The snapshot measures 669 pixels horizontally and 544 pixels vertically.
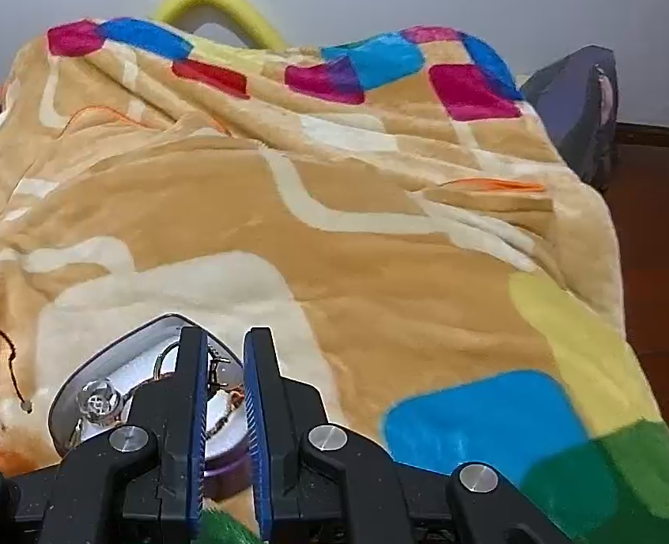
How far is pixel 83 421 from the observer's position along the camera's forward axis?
0.205 metres

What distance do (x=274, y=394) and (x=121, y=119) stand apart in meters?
0.542

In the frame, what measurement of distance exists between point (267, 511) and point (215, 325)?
0.224 m

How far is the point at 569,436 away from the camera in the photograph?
22.7cm

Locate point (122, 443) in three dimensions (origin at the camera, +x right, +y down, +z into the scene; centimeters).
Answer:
(-3.5, 3.0, 7.5)

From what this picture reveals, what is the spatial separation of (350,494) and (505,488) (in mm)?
27

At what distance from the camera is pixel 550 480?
0.209 metres

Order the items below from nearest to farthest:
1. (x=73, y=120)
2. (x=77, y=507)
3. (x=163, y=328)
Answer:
(x=77, y=507) < (x=163, y=328) < (x=73, y=120)

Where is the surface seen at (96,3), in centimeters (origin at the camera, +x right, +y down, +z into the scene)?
(-69.8, -82.8, 120.4)

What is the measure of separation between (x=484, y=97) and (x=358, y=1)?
83.7cm

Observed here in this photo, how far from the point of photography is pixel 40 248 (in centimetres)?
32.2

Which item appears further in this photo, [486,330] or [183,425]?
[486,330]

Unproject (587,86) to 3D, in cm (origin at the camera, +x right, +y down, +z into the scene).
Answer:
(72.2, -46.7, 114.6)

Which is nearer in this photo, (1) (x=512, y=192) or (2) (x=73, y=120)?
(1) (x=512, y=192)

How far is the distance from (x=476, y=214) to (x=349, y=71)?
1.221ft

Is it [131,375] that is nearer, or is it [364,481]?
[364,481]

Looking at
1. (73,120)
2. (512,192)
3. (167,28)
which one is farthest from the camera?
(167,28)

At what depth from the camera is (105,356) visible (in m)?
0.233

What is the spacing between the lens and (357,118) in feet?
2.026

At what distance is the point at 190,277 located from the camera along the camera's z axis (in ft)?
1.001

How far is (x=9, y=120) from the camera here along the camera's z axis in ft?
1.769

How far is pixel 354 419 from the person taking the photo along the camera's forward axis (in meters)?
0.242

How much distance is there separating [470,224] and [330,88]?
37.2 cm
